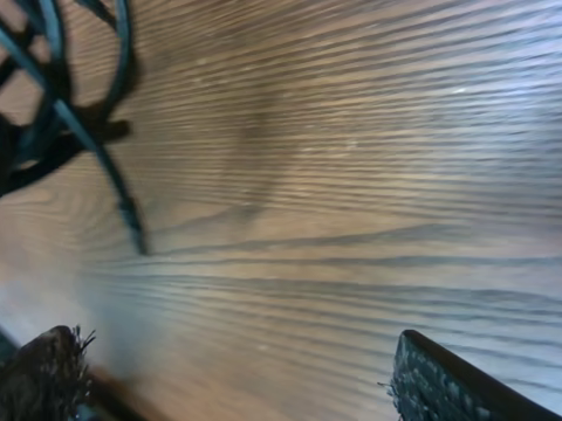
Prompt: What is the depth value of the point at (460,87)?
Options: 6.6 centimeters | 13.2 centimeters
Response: 13.2 centimeters

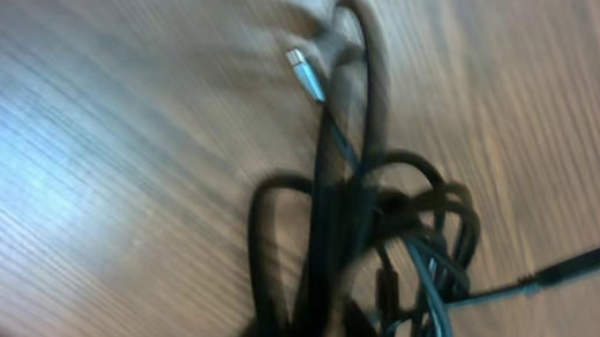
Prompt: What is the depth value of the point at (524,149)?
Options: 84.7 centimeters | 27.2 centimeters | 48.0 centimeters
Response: 27.2 centimeters

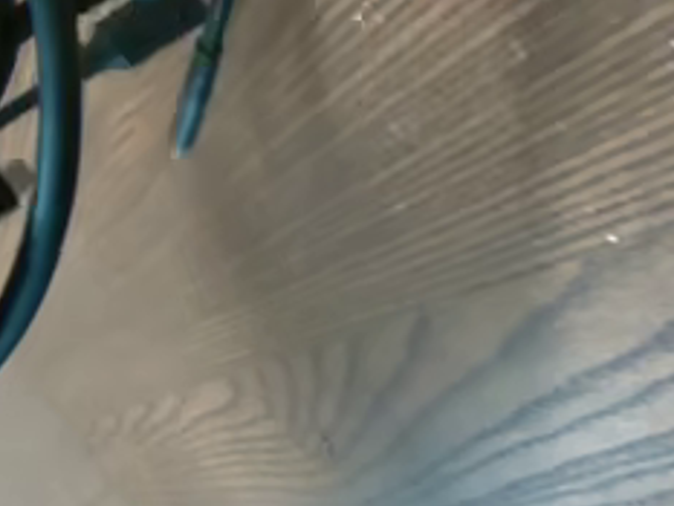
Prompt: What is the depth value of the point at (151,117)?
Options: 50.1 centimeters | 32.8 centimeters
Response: 32.8 centimeters

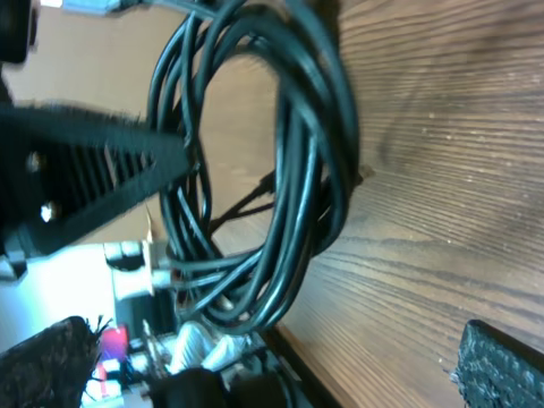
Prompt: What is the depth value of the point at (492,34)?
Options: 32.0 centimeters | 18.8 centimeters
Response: 18.8 centimeters

